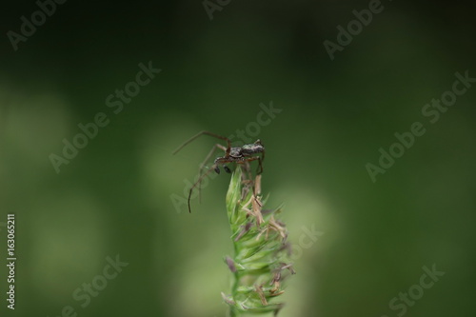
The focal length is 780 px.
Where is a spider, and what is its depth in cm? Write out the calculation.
Location: (228, 157)
Opposite edges: (173, 153), (264, 148)
Size in pixels = sqrt((264 - 173)**2 + (153 - 148)**2) = 91 px
Physical size ~ 1.4 cm
Distance from the camera = focal length * physical size / size in pixels = 780 * 1.4 / 91 = 12.0 cm
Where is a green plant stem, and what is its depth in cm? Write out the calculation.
Location: (254, 249)
Opposite edges: (247, 173), (260, 312)
Size in pixels = sqrt((260 - 247)**2 + (312 - 173)**2) = 140 px
Physical size ~ 1.9 cm
Distance from the camera = focal length * physical size / size in pixels = 780 * 1.9 / 140 = 10.6 cm
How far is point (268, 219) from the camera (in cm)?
10.8
